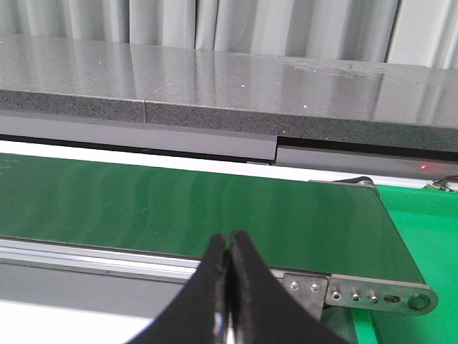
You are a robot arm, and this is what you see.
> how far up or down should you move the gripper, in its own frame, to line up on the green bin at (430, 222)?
down: 166 millimeters
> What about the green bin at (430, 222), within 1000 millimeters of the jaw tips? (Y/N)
Y
